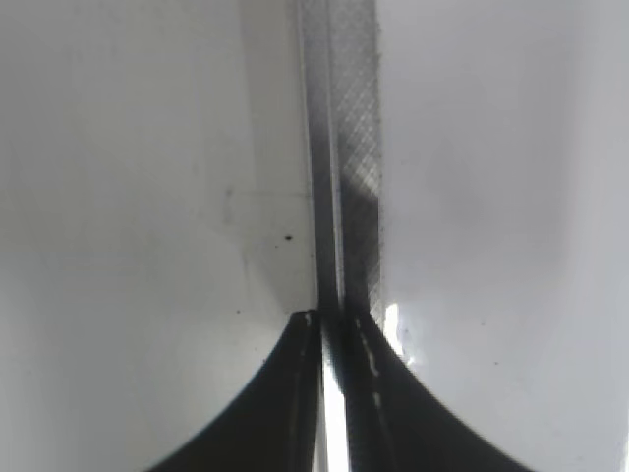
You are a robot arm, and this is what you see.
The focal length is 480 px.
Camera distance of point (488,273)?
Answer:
Close to 12 centimetres.
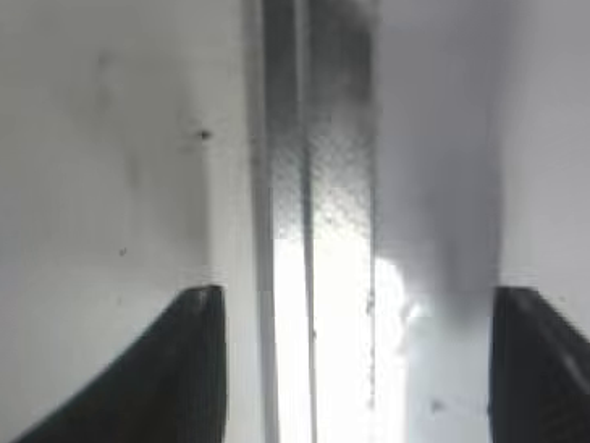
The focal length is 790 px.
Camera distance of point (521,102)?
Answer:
Close to 13 centimetres.
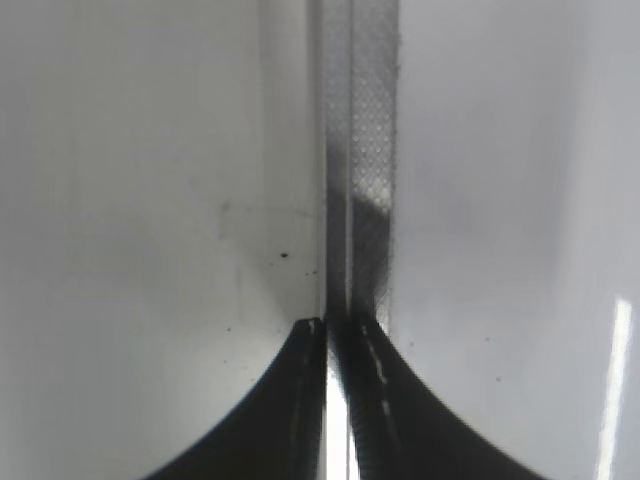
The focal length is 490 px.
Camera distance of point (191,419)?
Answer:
Close to 12 centimetres.
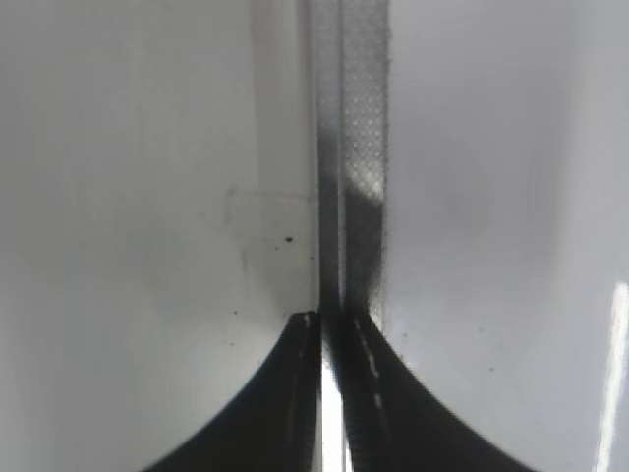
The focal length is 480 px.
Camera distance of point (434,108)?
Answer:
Close to 11 centimetres.
